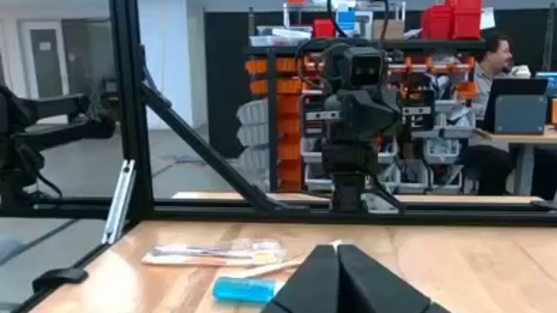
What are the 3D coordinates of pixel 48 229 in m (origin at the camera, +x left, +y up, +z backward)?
(0.420, -0.133, -0.833)

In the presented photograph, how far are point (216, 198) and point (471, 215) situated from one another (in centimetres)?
45.2

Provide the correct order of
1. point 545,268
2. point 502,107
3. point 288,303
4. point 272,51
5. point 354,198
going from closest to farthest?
point 288,303
point 545,268
point 354,198
point 502,107
point 272,51

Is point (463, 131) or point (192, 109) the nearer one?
point (463, 131)

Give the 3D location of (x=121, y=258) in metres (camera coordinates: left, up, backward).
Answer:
(0.218, -0.143, -0.631)

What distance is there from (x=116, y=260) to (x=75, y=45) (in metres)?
4.844

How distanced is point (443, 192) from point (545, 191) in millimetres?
790

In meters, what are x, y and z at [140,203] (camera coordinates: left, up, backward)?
(0.238, -0.082, -0.789)

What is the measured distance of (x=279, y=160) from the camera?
2.958 meters

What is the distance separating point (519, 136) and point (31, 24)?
15.655 feet

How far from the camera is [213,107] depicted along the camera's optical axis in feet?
15.846

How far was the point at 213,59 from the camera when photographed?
4.806m

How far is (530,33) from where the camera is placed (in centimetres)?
445.3

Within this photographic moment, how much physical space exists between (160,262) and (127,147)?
0.792 ft

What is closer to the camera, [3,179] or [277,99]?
[3,179]

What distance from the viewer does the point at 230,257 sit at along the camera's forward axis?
2.037 ft

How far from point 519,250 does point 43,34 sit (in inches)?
207.42

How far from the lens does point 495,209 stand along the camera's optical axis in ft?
2.510

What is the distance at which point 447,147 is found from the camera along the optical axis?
7.455 feet

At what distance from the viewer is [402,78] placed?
2276mm

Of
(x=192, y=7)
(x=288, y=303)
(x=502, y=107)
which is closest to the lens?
(x=288, y=303)

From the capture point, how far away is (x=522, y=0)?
15.220 feet

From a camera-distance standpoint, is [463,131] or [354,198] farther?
[463,131]
